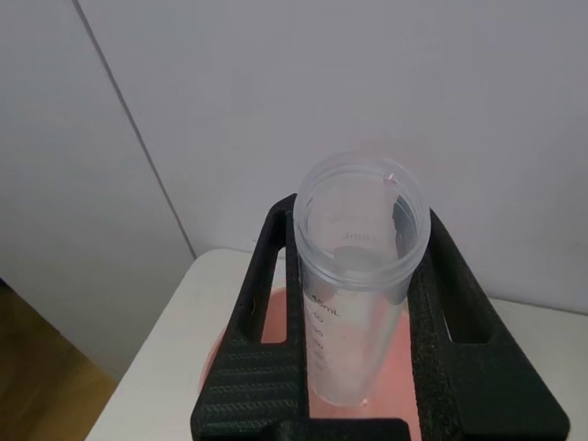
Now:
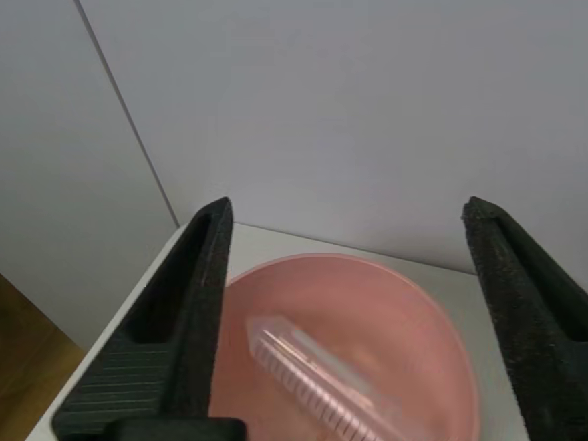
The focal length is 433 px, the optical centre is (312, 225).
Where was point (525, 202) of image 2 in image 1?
[484, 230]
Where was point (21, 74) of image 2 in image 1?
[60, 138]
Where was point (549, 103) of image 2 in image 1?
[492, 157]
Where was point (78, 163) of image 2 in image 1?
[105, 206]
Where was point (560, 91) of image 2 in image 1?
[500, 149]
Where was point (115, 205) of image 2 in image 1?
[137, 240]
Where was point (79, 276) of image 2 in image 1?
[100, 301]
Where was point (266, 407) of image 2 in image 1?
hidden
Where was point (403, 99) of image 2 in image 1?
[379, 155]
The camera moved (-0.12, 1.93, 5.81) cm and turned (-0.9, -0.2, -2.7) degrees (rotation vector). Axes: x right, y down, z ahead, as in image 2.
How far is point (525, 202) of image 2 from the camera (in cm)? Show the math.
Match in image 1: (484, 230)
Lens distortion: small
Corrected for the turn = (484, 230) rotated by (0.9, 0.2, 2.7) degrees = (485, 231)
Disparity in x = 485 - 525 = -40 px
Pixels from centre = 485 - 312 = 173 px
Depth = (focal length × move right - pixels from centre × move ahead) / disparity = (433 × (-0.12) - 173 × 5.81) / (-40) = (-51.96 - 1005.13) / (-40) = -1057.09 / (-40) = 26.4 cm
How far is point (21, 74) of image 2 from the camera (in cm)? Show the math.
Match in image 1: (60, 138)
Lens distortion: small
Corrected for the turn = (60, 138) rotated by (0.9, 0.2, 2.7) degrees = (66, 119)
Disparity in x = 66 - 21 = 45 px
Pixels from centre = 66 - 312 = -246 px
Depth = (focal length × move right - pixels from centre × move ahead) / disparity = (433 × (-0.12) - (-246) × 5.81) / 45 = (-51.96 - (-1429.26)) / 45 = 1377.3 / 45 = 30.6 cm
